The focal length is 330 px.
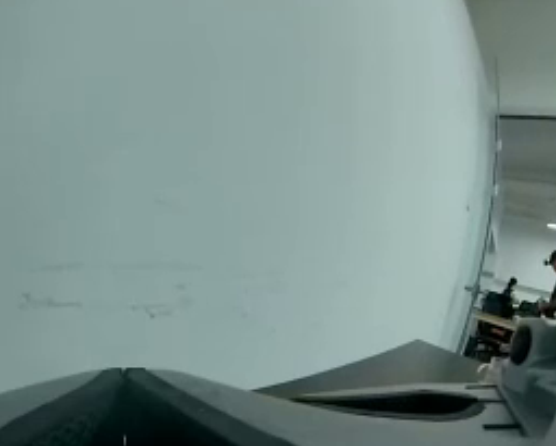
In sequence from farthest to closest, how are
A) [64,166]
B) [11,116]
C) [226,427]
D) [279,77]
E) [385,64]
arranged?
1. [385,64]
2. [279,77]
3. [64,166]
4. [11,116]
5. [226,427]

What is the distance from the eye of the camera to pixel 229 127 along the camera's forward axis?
15.45 inches

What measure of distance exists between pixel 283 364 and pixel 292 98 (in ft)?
1.42

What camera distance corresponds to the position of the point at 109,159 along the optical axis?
0.28m

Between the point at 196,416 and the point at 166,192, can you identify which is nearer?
the point at 196,416

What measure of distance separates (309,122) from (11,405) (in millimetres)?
515

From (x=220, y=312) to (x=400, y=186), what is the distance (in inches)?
21.62

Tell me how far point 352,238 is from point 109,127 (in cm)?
51.1

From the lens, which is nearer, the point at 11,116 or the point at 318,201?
the point at 11,116

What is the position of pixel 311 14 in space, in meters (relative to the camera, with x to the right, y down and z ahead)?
(0.076, -0.325, 0.503)

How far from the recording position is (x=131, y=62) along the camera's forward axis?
11.01 inches

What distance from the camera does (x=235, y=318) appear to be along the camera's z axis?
468mm

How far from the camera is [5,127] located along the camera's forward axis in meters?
0.20

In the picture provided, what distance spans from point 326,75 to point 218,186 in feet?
0.95

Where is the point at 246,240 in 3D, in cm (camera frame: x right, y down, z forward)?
(-4.1, 2.3, 44.9)

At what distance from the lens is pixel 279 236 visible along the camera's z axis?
1.649 feet

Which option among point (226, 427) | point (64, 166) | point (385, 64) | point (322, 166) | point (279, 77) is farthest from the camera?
point (385, 64)

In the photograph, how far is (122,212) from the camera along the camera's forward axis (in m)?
0.30

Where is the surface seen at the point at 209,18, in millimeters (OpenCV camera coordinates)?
(-62, -239, 348)

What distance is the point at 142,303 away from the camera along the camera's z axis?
339mm

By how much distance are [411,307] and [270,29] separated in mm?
879

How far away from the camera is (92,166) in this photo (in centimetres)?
26.6

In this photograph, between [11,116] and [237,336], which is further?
[237,336]
